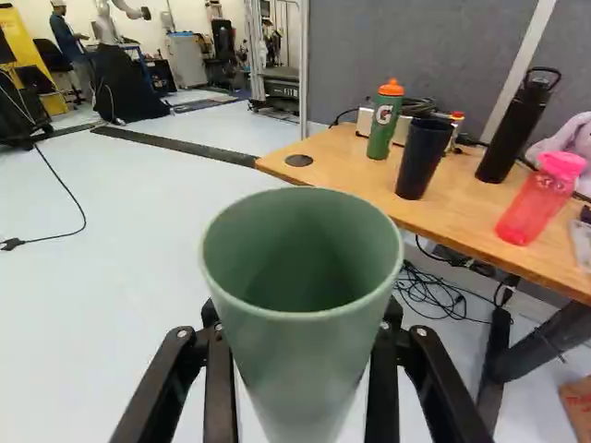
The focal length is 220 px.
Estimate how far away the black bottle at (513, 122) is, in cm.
49.0
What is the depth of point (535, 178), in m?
0.369
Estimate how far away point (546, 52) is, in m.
0.597
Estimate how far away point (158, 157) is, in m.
2.354
